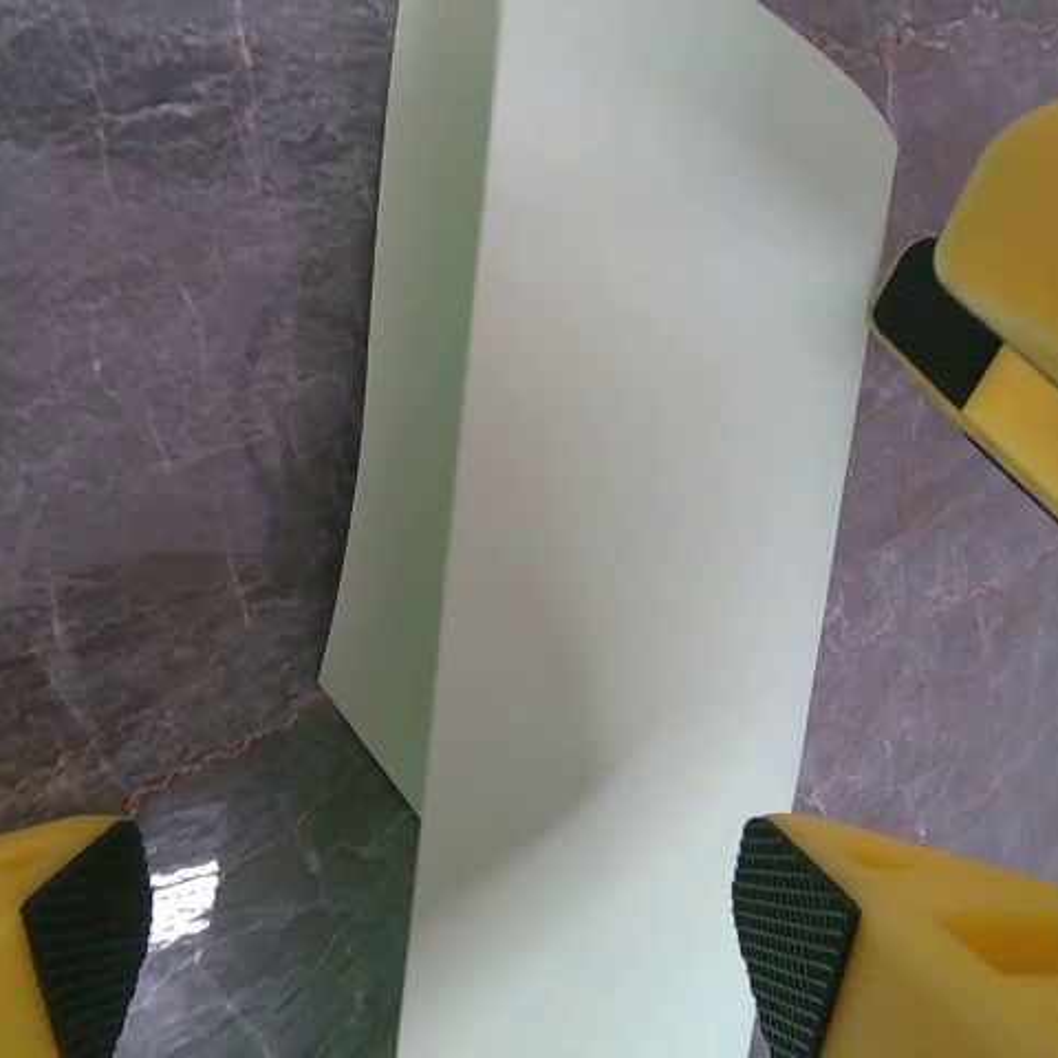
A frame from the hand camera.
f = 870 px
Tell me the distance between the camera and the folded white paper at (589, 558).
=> 4.6 inches
